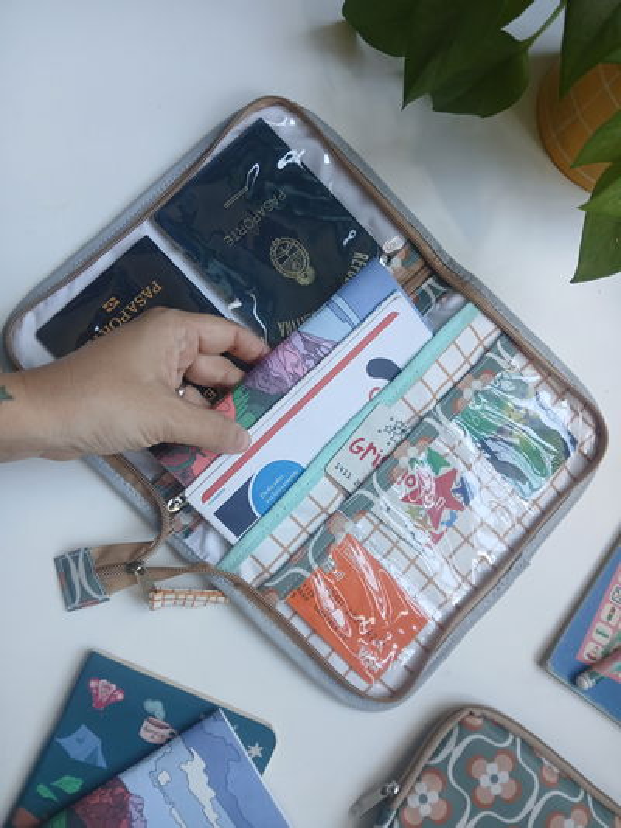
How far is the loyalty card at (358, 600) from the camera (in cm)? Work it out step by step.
Endpoints: (317, 567), (402, 653)
Actual size: about 7.5 cm
Size in the image = sqrt((402 - 317)^2 + (653 - 567)^2) = 121 px
Focal length: about 620 px
Distance from the camera = focal length * actual size / size in the image = 620 * 7.5 / 121 = 38.4 cm
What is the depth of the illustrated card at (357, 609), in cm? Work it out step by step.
Endpoints: (317, 568), (402, 653)
Actual size: about 7.4 cm
Size in the image = sqrt((402 - 317)^2 + (653 - 568)^2) = 120 px
Distance from the camera = focal length * actual size / size in the image = 620 * 7.4 / 120 = 38.2 cm
